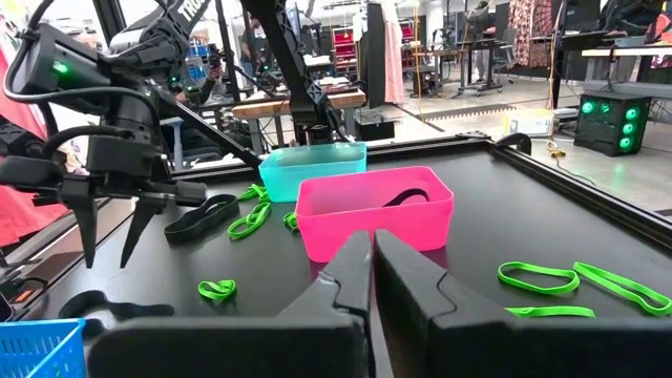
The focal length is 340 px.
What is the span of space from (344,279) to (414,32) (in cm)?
422.8

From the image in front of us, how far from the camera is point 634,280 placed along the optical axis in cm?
33.6

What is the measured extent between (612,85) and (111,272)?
11.610ft

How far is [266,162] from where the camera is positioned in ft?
2.084

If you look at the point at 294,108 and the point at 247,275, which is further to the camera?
the point at 294,108

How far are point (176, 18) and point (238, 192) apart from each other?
0.361m

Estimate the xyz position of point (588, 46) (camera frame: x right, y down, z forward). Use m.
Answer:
(1.998, -1.118, 2.641)

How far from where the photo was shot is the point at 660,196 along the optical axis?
1878 millimetres

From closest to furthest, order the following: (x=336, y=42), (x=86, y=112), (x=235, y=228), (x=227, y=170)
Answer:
1. (x=86, y=112)
2. (x=235, y=228)
3. (x=227, y=170)
4. (x=336, y=42)

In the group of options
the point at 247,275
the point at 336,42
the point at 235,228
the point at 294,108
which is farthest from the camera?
the point at 336,42

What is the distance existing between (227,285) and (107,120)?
22.2 cm

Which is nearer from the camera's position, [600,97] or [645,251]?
[645,251]

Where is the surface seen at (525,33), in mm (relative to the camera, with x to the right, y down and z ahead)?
(1904, -1551, 3348)

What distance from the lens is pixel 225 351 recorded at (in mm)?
34

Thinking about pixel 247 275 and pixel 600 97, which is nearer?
pixel 247 275

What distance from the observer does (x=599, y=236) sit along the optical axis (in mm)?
413

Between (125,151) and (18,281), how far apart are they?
27.4 cm

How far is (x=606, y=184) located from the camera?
209.8 cm

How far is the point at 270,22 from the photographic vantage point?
0.586 m

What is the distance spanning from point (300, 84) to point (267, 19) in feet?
0.419

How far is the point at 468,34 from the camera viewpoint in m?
3.758

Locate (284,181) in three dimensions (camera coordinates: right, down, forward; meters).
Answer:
(-0.088, -0.015, 0.605)

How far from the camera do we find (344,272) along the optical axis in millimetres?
75
